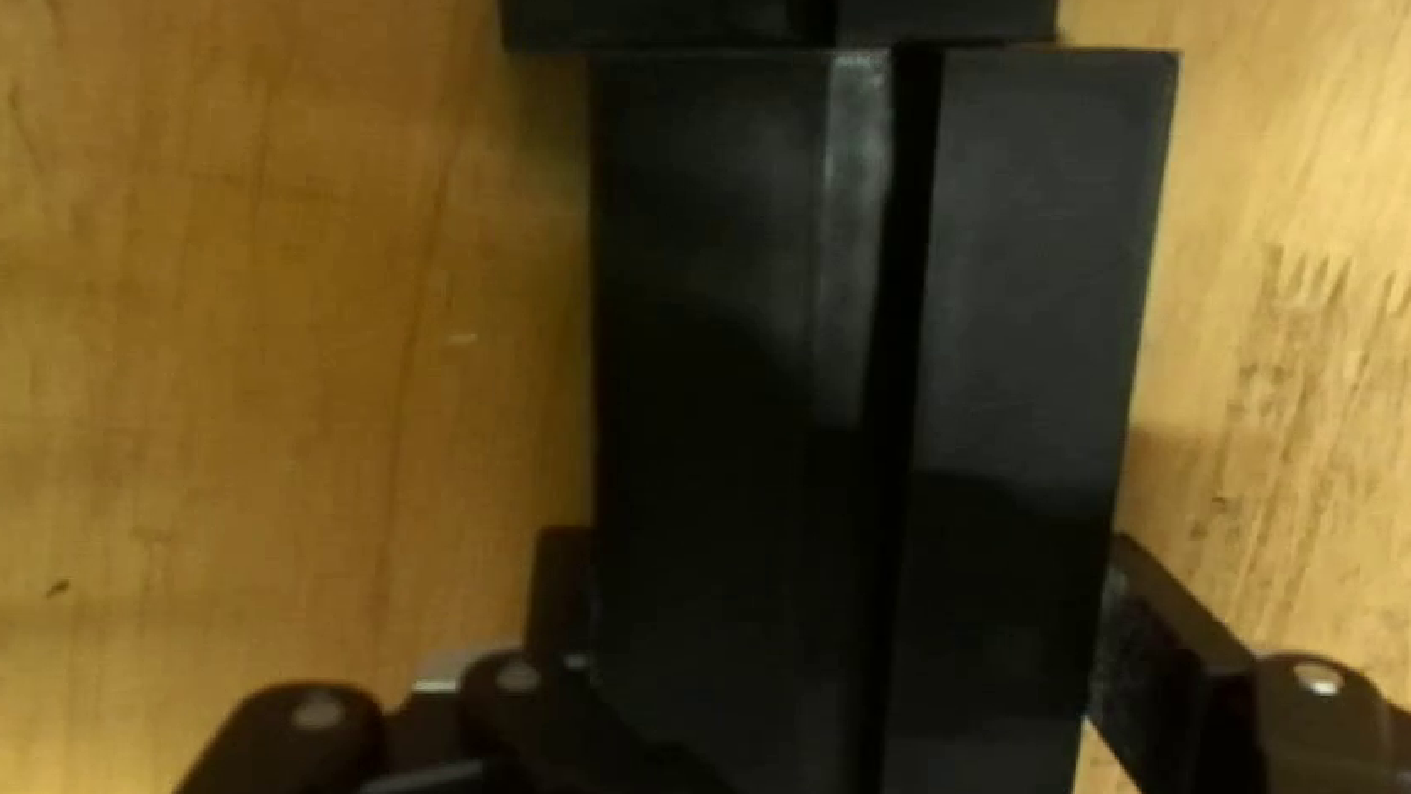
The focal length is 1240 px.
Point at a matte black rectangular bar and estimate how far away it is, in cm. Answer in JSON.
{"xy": [1050, 142], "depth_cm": 13.0}
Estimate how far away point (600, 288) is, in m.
0.133
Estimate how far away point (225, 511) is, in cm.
16.8
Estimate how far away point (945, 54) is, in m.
0.128
